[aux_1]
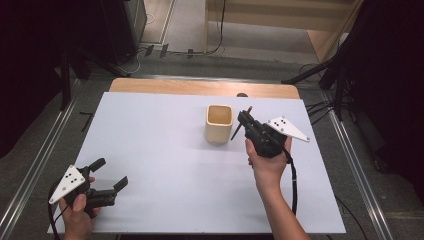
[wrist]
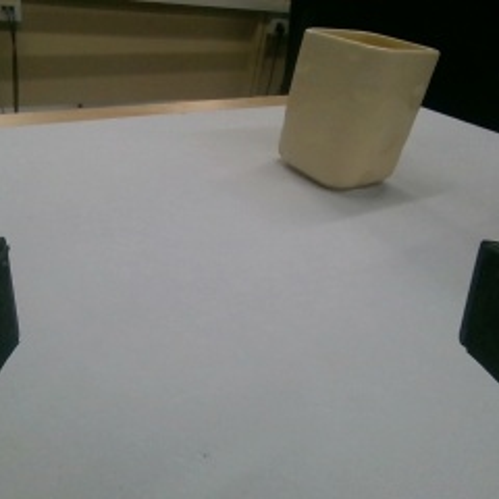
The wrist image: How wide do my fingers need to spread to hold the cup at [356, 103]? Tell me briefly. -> It measures about 99mm.
